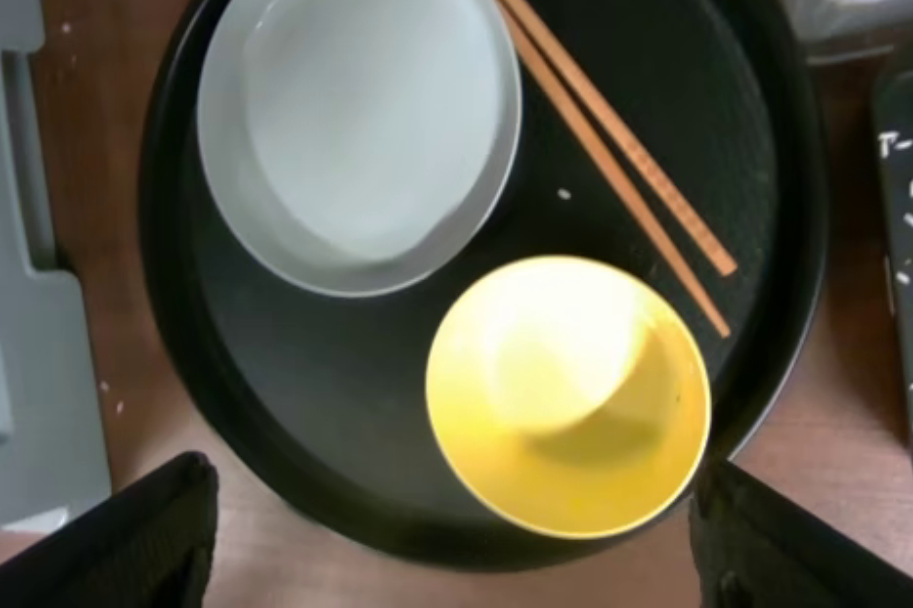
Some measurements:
is the black tray at [302, 362] left or right of the yellow bowl at [565, 374] in this picture?

Left.

Is the yellow bowl at [565, 374] narrow enough to fit between the fingers when they open to 20 centimetres? Reply YES or NO.

YES.

